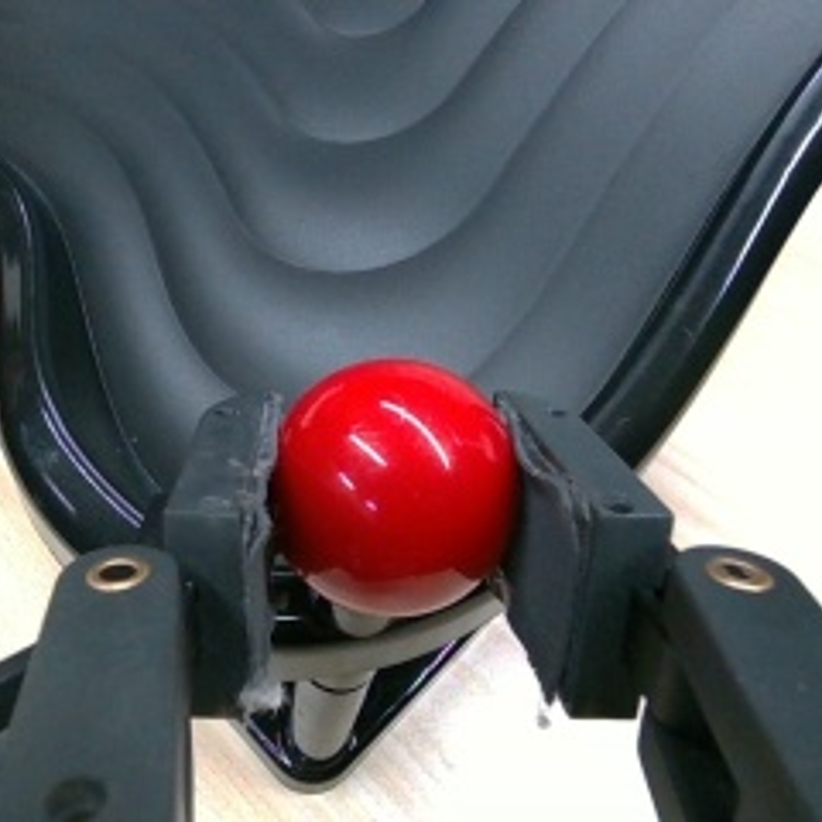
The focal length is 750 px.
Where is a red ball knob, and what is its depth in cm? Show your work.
Position in the image: (395, 484)
Endpoints: (397, 361), (397, 614)
Span in the image = 614 - 361 = 253 px
True span ≈ 3.1 cm
Depth = focal length × true span / span in the image = 750 × 3.1 / 253 = 9.2 cm
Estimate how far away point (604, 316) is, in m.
0.123
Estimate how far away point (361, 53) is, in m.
0.178
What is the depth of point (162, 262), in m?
0.176
